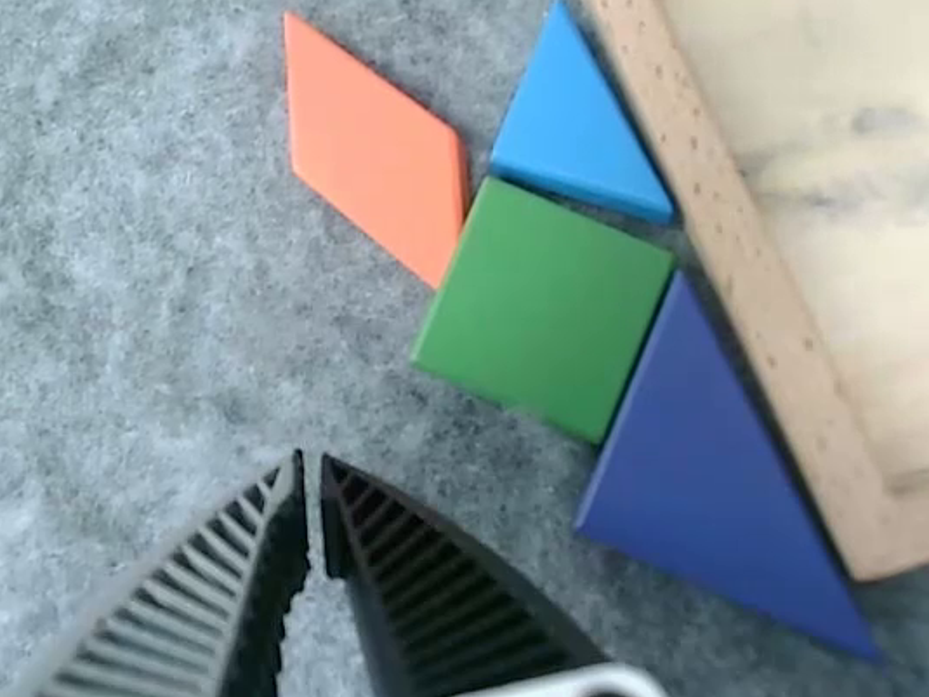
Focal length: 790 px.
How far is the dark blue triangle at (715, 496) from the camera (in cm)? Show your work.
Real size ~ 2.7 cm
Opposite edges: (619, 548), (784, 460)
Size in pixels = sqrt((784 - 619)**2 + (548 - 460)**2) = 187 px
Distance = focal length * real size / size in pixels = 790 * 2.7 / 187 = 11.4 cm
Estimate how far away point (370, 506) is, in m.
0.113
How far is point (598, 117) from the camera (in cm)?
12.4
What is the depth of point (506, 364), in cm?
12.2
